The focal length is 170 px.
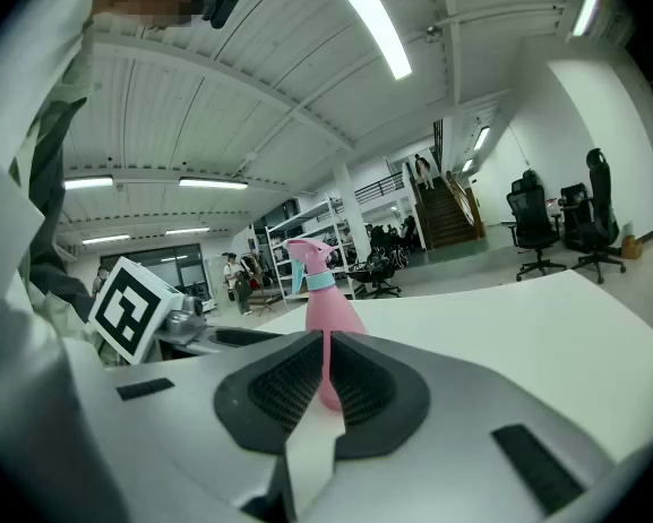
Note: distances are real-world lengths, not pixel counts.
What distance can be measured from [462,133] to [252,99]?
4.243m

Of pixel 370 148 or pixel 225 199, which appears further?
pixel 225 199

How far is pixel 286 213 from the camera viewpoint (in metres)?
4.412

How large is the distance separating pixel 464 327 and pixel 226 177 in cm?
366.5

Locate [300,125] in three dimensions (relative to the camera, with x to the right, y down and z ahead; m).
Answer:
(-0.376, -2.002, 2.059)

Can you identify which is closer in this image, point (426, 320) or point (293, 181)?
point (426, 320)

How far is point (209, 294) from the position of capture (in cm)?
421.3

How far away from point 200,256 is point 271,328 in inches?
193.18

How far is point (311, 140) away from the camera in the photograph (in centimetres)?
249.8

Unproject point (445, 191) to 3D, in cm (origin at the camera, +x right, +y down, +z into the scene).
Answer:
(342.4, -194.1, 410.6)

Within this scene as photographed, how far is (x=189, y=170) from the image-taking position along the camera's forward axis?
216.7cm

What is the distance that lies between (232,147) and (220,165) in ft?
1.619

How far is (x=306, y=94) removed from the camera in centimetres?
154.6

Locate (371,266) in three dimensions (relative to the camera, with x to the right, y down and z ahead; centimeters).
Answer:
(65.3, 7.7, 242.7)

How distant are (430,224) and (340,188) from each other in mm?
2819

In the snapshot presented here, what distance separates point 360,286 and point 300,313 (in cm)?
256.6

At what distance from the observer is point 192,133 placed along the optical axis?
1.518 meters

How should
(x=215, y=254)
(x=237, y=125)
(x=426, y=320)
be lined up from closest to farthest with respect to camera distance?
1. (x=426, y=320)
2. (x=237, y=125)
3. (x=215, y=254)

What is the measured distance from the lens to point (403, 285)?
295.0 cm

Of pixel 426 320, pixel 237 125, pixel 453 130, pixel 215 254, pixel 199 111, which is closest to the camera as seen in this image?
pixel 426 320

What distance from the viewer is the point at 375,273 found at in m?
2.407

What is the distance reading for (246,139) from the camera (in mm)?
2045

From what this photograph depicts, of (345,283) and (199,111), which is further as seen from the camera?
(345,283)
